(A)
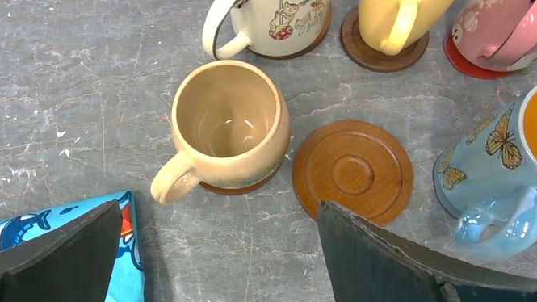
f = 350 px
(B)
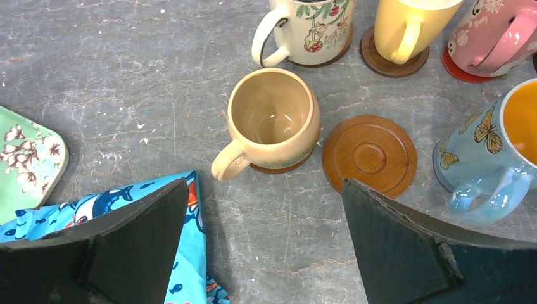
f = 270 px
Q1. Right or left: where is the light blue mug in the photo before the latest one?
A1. right

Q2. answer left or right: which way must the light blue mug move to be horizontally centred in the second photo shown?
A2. left

